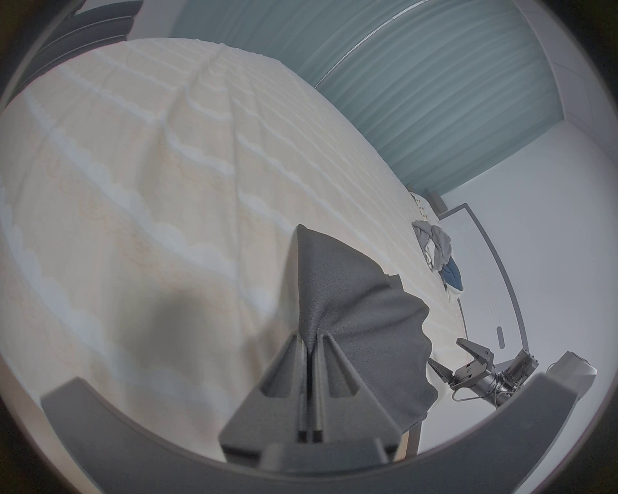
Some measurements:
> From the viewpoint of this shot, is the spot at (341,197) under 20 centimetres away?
nope
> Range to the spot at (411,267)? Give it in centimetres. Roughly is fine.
40 centimetres
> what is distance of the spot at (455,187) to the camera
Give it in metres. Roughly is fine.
1.46 metres
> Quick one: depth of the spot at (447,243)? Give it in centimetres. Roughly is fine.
61 centimetres
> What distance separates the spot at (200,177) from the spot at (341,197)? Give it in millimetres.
219 millimetres
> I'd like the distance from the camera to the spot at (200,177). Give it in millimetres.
116 millimetres
